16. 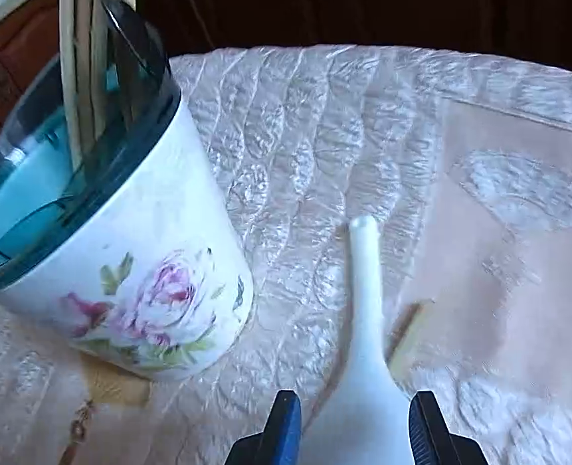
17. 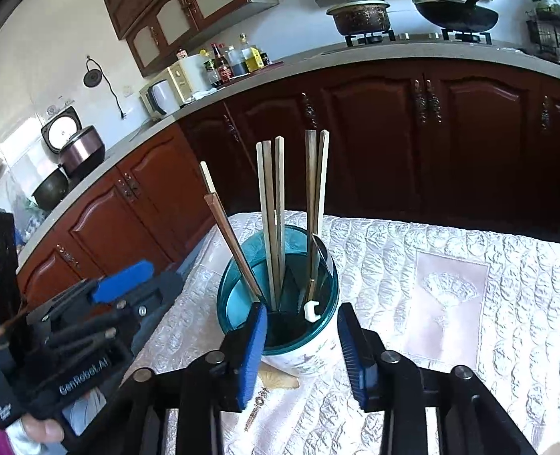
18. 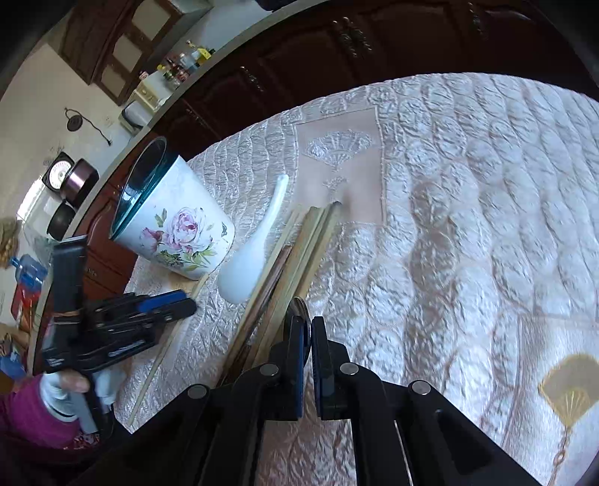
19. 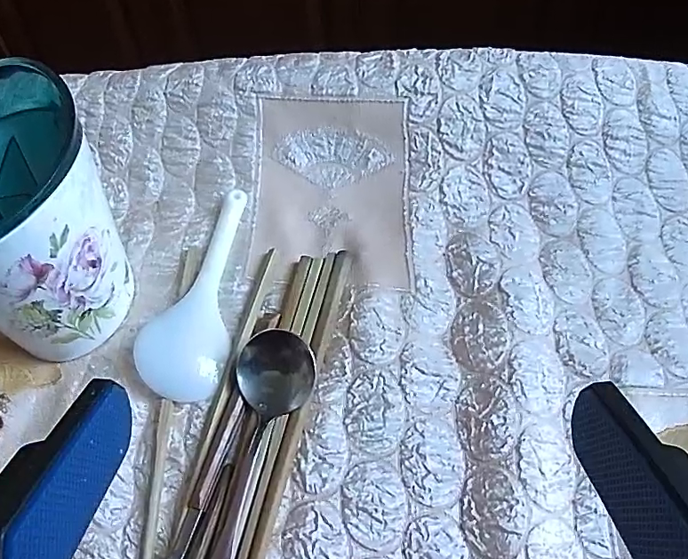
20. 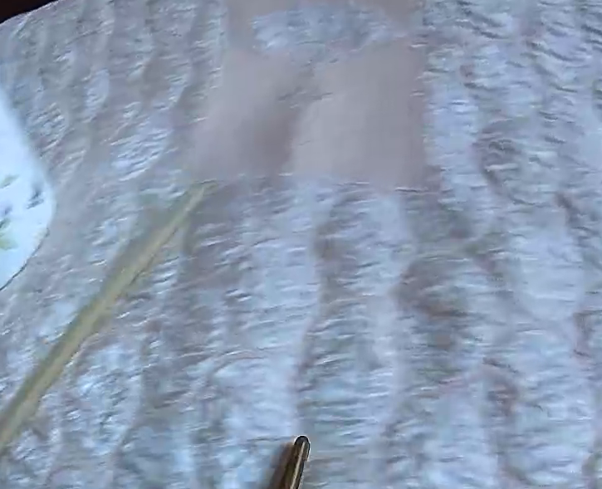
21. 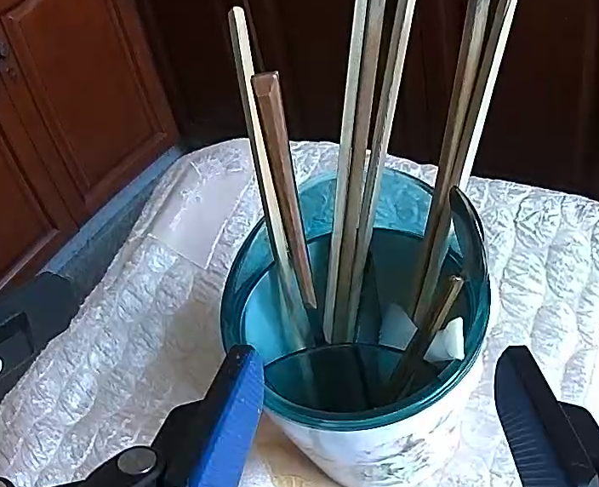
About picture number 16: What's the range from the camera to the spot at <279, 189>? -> Around 24.8 cm.
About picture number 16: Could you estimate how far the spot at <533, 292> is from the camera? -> That's 15.5 cm.
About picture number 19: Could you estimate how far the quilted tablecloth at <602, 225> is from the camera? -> 30.9 cm.
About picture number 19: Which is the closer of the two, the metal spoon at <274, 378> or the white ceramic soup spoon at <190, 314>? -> The metal spoon.
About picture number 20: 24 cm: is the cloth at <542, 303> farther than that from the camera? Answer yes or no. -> no
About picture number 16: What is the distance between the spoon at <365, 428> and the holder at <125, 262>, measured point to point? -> Approximately 11.1 cm.
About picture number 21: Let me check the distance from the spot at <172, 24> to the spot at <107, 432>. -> roughly 114.1 cm
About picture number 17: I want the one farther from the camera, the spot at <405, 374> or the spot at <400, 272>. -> It would be the spot at <400, 272>.
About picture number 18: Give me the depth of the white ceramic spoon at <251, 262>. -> 21.0 cm, roughly.
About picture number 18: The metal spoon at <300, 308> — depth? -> Depth: 15.3 cm.
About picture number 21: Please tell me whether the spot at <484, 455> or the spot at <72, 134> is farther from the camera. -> The spot at <72, 134>, it's more distant.
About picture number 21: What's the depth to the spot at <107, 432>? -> Estimated at 33.4 cm.
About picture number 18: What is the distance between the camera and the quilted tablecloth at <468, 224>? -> 12.3 cm, roughly.
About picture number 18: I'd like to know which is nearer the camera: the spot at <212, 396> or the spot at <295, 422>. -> It looks like the spot at <212, 396> is nearer.
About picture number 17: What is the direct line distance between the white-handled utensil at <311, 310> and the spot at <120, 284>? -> Just about 15.4 cm.
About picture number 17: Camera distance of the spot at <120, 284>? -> Depth: 16.6 cm.
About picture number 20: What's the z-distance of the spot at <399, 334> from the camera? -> Close to 14.5 cm.
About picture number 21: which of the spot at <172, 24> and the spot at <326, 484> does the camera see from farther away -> The spot at <172, 24> is farther.
